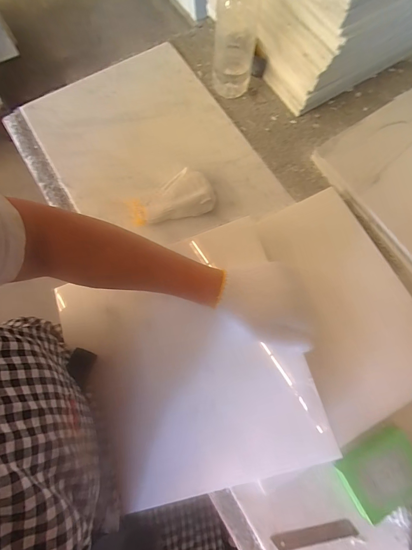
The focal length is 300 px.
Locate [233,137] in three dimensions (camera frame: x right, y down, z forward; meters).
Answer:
(0.047, -0.234, 0.496)

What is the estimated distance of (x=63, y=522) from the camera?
0.21m

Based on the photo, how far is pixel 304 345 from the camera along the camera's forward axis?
14.06 inches

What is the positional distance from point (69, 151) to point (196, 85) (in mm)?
252

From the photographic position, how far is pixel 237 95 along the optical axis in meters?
0.52

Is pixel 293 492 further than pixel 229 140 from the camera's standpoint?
No

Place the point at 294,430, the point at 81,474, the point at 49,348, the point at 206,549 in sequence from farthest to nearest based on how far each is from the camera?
the point at 206,549, the point at 294,430, the point at 49,348, the point at 81,474

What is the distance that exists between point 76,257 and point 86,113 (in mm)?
324

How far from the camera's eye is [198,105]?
0.51 m

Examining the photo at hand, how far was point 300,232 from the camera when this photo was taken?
44.8 centimetres

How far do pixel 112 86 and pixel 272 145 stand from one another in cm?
30.3

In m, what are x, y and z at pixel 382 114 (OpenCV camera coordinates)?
(0.297, -0.273, 0.491)

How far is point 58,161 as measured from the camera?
0.49m

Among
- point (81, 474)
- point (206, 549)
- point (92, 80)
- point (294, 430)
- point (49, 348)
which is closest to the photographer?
point (81, 474)

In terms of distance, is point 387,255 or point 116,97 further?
point 116,97

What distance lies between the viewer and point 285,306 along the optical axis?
34.7 centimetres

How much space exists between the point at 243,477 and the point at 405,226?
42.4cm

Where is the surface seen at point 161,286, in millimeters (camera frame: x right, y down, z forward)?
(-52, 12, 347)

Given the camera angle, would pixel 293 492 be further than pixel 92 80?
No

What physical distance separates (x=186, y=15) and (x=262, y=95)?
3.755 feet

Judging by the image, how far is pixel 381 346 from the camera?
0.42 m

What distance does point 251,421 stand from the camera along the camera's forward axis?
37.3cm

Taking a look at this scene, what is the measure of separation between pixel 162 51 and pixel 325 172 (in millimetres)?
372
